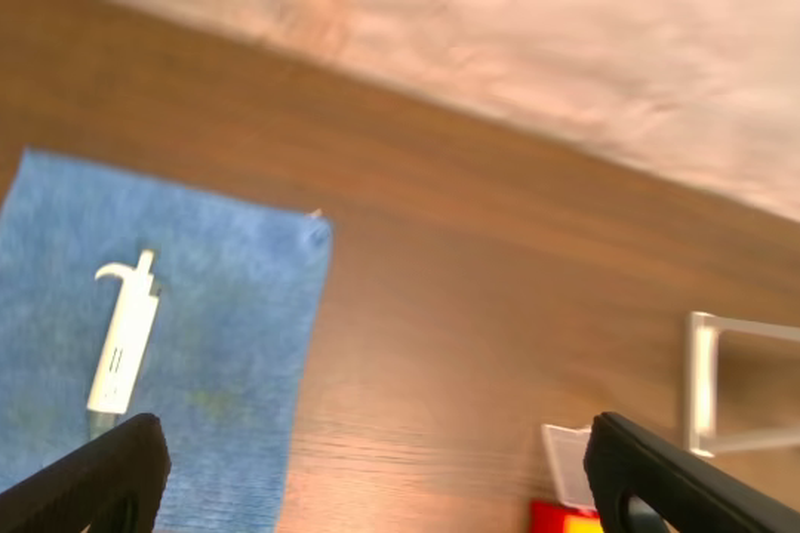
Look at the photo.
Which way should the end effector shift to line up with the cloth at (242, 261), left or right?
left
How much more must the gripper move forward for its fingers to be level with the cloth?
337 mm
